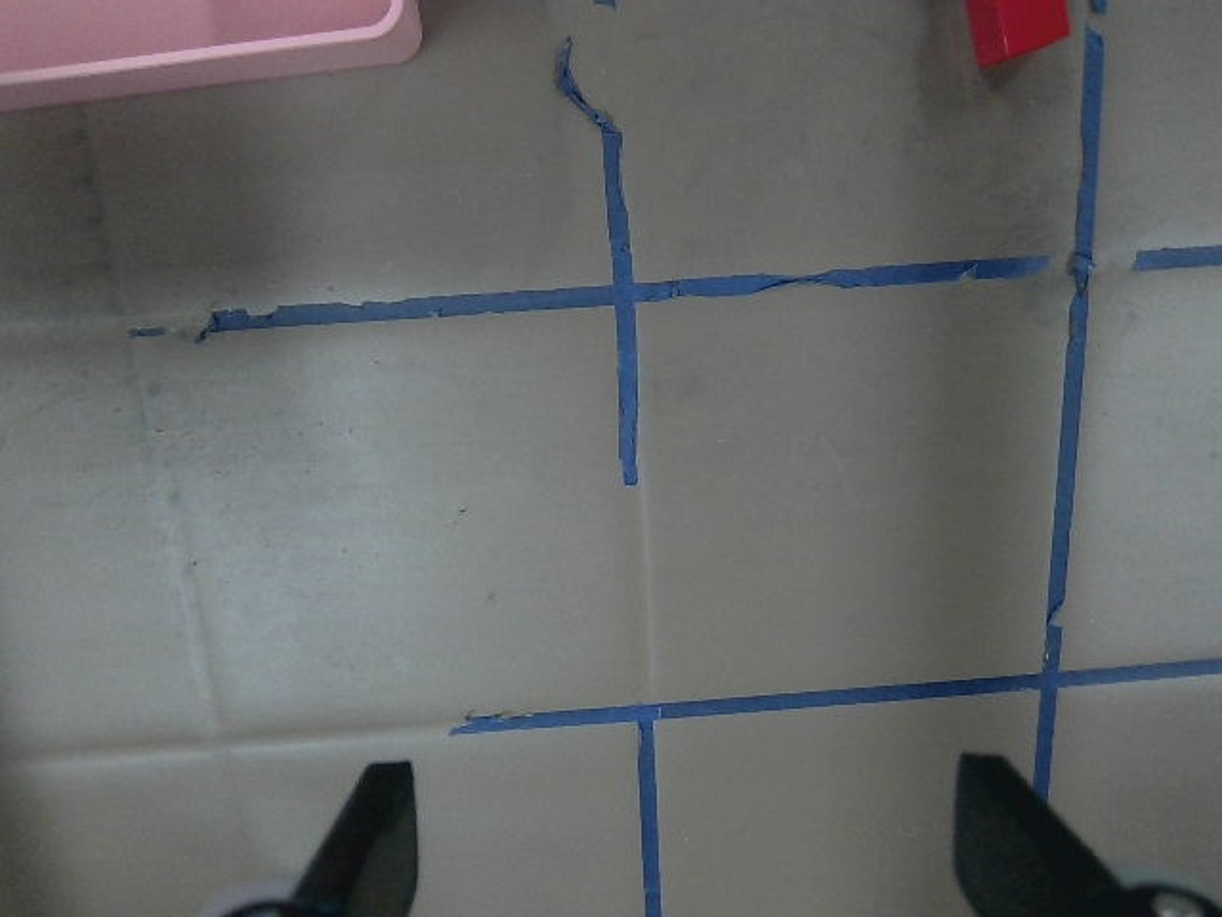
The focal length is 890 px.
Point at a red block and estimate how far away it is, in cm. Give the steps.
Position in the image: (1007, 27)
Endpoints: (972, 33), (1068, 33)
Span in pixels = 1068 − 972 = 96 px
Actual span ≈ 4.1 cm
Depth = focal length × actual span / span in pixels = 890 × 4.1 / 96 = 38.0 cm
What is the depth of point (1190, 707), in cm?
52.7
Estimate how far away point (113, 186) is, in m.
0.423
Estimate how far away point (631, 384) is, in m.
0.460
